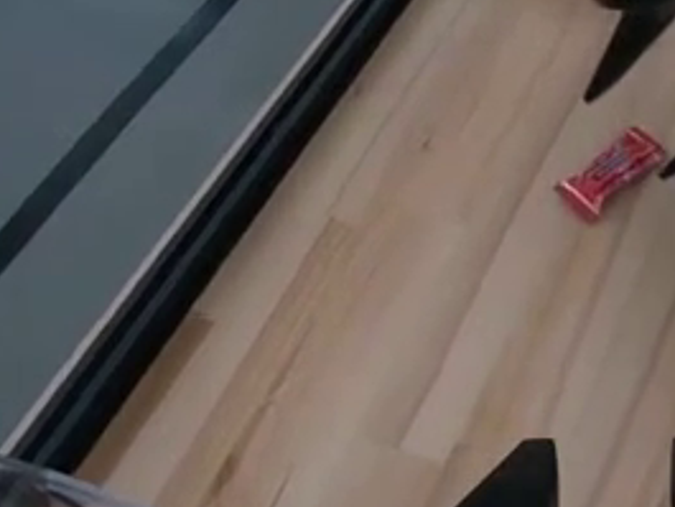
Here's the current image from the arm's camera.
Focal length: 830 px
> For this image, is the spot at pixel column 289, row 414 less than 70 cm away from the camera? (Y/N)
Y
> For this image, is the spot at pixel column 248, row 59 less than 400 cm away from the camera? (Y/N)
Y
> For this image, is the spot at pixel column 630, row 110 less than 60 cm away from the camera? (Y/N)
Y
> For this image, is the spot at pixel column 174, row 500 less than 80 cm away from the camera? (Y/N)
Y
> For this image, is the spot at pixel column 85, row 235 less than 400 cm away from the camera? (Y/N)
Y
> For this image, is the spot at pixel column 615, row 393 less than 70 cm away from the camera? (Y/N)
Y
